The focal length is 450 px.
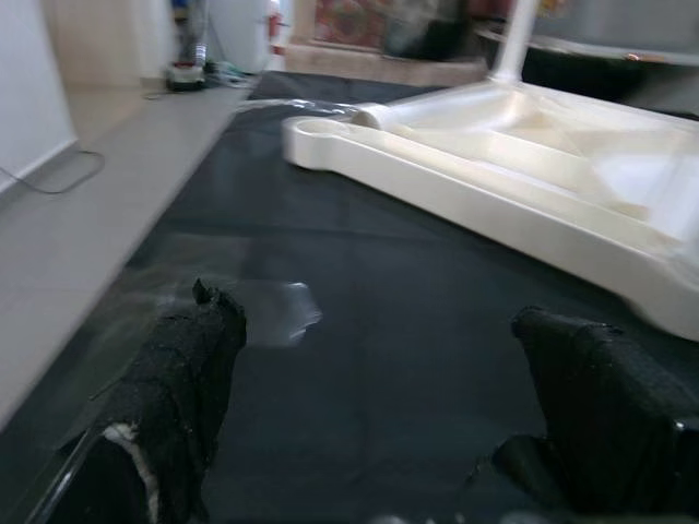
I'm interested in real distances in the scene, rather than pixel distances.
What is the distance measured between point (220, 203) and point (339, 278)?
0.424 feet

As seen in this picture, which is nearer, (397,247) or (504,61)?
(397,247)

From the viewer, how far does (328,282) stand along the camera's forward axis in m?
0.28

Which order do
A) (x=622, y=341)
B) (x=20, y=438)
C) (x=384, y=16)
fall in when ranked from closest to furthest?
1. (x=622, y=341)
2. (x=20, y=438)
3. (x=384, y=16)

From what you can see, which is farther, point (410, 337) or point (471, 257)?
point (471, 257)

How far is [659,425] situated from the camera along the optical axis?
0.06m

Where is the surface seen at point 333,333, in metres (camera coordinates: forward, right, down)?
(0.241, -0.012, 0.038)

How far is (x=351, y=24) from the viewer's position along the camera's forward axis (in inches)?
41.08

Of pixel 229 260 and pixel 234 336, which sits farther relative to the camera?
pixel 229 260

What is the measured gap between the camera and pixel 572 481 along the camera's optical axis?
79 mm

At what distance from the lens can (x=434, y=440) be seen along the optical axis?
0.19 m

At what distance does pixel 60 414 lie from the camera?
186 millimetres

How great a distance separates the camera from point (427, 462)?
18.1cm

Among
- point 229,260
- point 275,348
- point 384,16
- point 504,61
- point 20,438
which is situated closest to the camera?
point 20,438

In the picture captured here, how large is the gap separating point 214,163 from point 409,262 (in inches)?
8.56

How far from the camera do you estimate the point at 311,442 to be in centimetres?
18.4

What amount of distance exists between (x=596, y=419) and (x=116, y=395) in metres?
0.08

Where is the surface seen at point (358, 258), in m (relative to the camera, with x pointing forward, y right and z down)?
(0.304, 0.002, -0.003)

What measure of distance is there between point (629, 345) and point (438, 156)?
31.7 centimetres

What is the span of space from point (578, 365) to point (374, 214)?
0.28 meters

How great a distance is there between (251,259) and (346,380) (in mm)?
115

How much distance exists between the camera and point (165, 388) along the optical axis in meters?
0.06

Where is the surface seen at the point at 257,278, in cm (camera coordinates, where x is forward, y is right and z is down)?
(27.4, -6.1, 1.0)
